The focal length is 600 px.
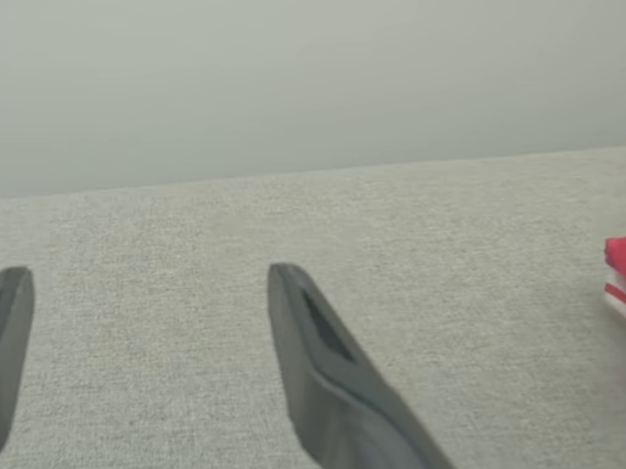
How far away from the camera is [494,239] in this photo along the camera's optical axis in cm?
36.1

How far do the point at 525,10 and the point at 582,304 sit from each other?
0.414 metres

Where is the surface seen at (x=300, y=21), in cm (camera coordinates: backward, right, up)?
(-59.5, -1.3, 20.5)

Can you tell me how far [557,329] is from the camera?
0.980 feet

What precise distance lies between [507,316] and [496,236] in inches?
2.90

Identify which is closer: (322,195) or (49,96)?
(322,195)

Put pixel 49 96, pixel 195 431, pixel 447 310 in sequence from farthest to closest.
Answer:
pixel 49 96, pixel 447 310, pixel 195 431

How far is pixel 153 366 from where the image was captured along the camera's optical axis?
0.252m

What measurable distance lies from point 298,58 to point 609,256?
0.379 metres

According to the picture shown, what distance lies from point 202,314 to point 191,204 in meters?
0.118

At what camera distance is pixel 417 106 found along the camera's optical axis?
0.670 m

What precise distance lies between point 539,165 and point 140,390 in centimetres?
33.5

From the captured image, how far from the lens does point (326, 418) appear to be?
3.39 inches

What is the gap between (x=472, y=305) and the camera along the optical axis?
0.308 m

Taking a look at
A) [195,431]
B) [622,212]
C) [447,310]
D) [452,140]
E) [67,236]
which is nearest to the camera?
[195,431]

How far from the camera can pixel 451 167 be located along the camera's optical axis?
1.501ft

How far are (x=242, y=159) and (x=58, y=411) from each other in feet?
1.526

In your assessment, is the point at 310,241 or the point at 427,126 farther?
the point at 427,126

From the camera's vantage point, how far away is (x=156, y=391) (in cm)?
24.1

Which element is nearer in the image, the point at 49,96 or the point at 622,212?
the point at 622,212

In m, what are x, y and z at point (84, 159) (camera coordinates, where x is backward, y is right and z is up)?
(-0.623, -0.247, 0.085)

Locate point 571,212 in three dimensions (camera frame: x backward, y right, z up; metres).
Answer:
(-0.396, 0.142, 0.013)

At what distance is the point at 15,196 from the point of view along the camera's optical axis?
2.062 ft
